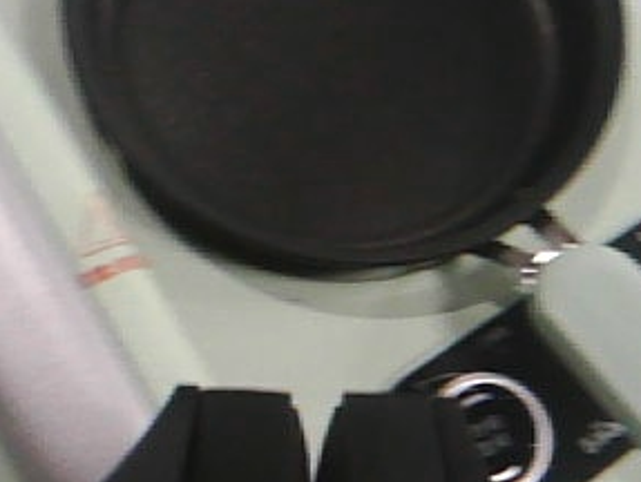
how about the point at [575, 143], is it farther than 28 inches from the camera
no
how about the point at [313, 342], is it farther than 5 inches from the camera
yes
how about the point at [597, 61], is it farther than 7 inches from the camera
yes
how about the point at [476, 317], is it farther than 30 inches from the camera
no
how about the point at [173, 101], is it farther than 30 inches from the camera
no
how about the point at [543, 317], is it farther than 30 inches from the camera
no
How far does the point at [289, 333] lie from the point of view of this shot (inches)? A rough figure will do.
Depth: 12 inches.
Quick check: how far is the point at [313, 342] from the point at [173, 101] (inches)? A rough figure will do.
Around 3 inches, point to point.
